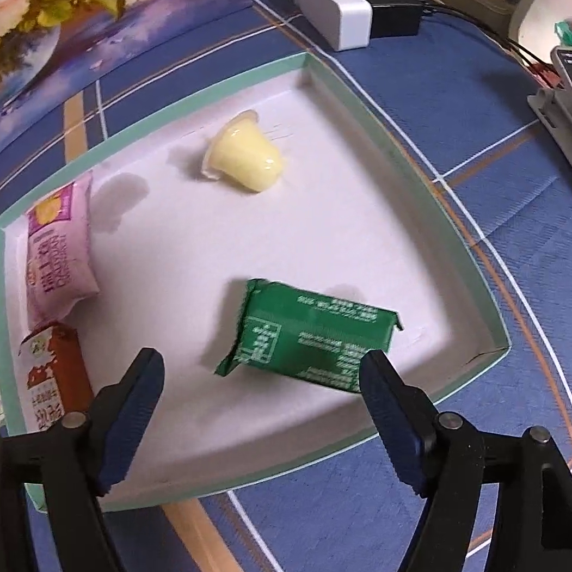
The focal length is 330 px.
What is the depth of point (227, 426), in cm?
16.3
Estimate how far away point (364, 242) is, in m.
0.182
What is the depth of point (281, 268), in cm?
18.7
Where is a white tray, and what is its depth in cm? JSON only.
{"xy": [350, 222], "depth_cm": 18.8}
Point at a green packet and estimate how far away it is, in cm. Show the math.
Position in the image: (293, 332)
Opposite edges: (301, 379), (322, 295)
Span in the image = √((322 - 301)² + (379 - 295)²) = 87 px
Physical span ≈ 3.9 cm
Depth = focal length × physical span / span in the image = 330 × 3.9 / 87 = 14.8 cm
